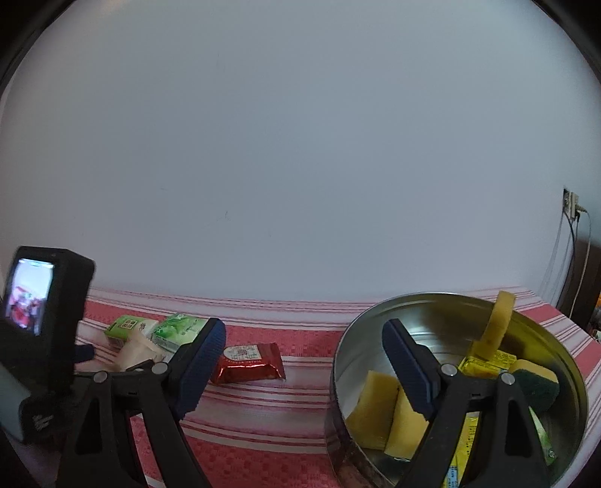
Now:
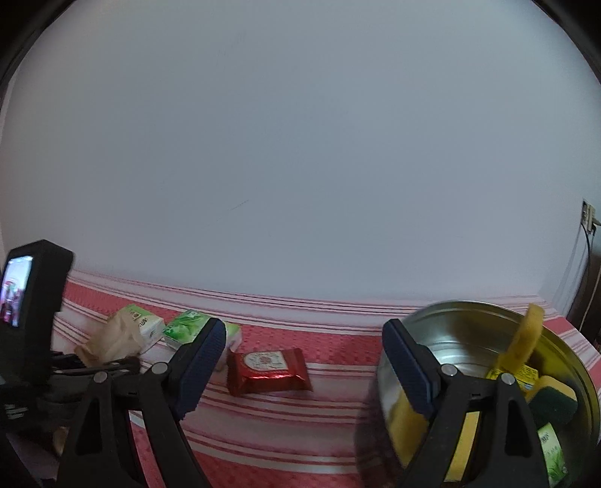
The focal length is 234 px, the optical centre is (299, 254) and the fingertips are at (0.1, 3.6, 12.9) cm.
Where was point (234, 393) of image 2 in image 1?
[215, 382]
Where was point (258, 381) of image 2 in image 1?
[235, 370]
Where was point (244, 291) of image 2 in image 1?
[228, 296]
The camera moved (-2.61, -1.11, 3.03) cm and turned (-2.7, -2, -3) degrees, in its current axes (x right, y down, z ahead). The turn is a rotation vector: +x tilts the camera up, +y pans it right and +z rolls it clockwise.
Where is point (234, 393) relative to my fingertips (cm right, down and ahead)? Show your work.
Match in image 1: (215, 382)
Lens distortion: large, but it has little effect on this depth
With the camera's turn undone = (215, 382) rotated by (2.7, 2, 3) degrees = (220, 362)
Shift in y = 362 - 393 = -31 px
Pixels from centre = 362 - 254 = 108 px
Depth = (focal length × move down - pixels from centre × move ahead) / shift = (234 × (-1.11) - 108 × 3.03) / (-31) = (-259.74 - 327.24) / (-31) = -586.98 / (-31) = 18.9 cm
Right of the camera ≈ -6.2 cm
Down from the camera ≈ 13.4 cm
From the fingertips = (right, down, depth) - fingertips = (-6.2, 13.4, 18.9) - (0.1, 3.6, 12.9) = (-6.3, 9.8, 6.0) cm
Is that point where the fingertips would close? no
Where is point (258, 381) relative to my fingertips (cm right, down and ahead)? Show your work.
Match in image 1: (235, 370)
Lens distortion: large, but it has little effect on this depth
With the camera's turn undone = (235, 370) rotated by (2.7, 2, 3) degrees = (239, 352)
Shift in y = 352 - 381 = -29 px
Pixels from centre = 352 - 254 = 98 px
Depth = (focal length × move down - pixels from centre × move ahead) / shift = (234 × (-1.11) - 98 × 3.03) / (-29) = (-259.74 - 296.94) / (-29) = -556.68 / (-29) = 19.2 cm
Right of the camera ≈ -3.8 cm
Down from the camera ≈ 11.9 cm
From the fingertips = (right, down, depth) - fingertips = (-3.8, 11.9, 19.2) - (0.1, 3.6, 12.9) = (-3.9, 8.3, 6.3) cm
Is that point where the fingertips would close? no
